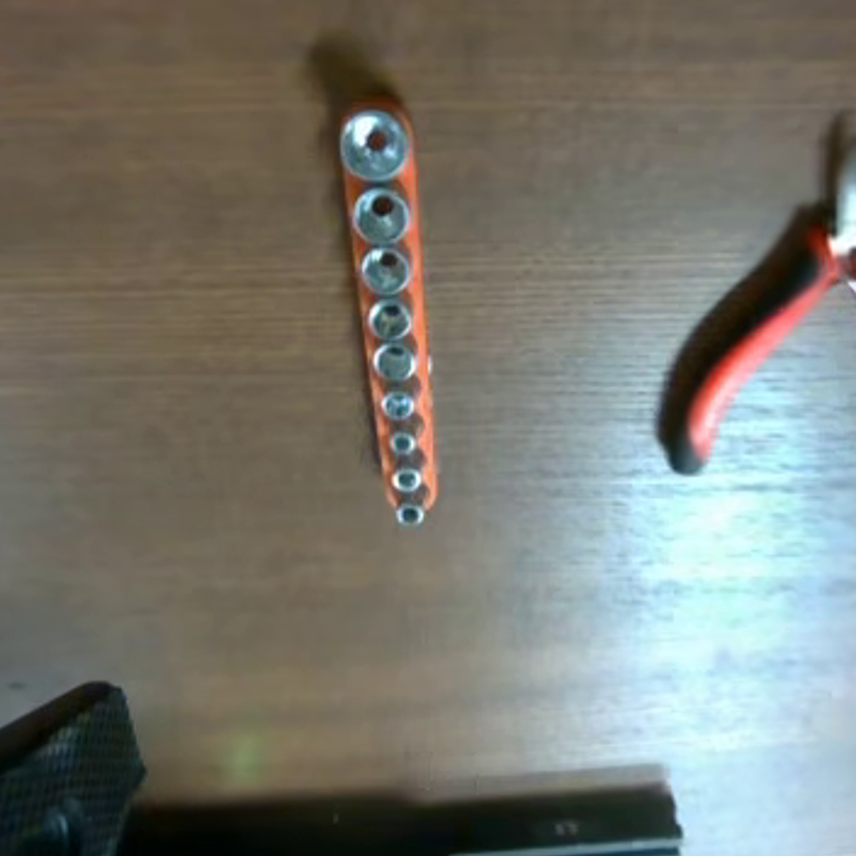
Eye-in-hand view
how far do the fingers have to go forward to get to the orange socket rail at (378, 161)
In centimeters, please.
About 12.5 centimeters, forward only.
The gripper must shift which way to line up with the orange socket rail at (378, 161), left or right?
My answer: left.
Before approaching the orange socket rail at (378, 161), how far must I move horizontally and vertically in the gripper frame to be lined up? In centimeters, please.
Move 3.1 centimeters left and 5.3 centimeters up.
